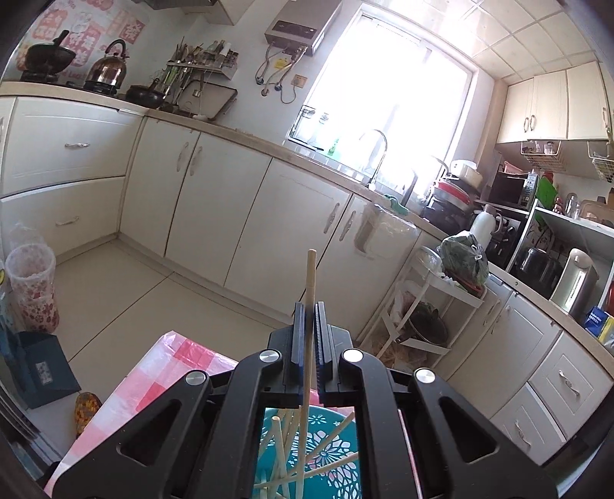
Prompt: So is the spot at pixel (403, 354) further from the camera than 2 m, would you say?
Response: Nope

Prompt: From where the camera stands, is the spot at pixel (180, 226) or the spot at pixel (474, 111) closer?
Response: The spot at pixel (180, 226)

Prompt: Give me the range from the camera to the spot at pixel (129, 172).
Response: 0.969 m

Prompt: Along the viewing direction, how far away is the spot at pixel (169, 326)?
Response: 0.843 m

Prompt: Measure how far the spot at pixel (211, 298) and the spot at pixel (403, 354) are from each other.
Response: 0.983 m

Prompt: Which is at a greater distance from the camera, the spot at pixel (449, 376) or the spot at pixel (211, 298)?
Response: The spot at pixel (211, 298)

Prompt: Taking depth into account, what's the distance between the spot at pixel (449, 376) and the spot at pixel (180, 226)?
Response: 1.508 m

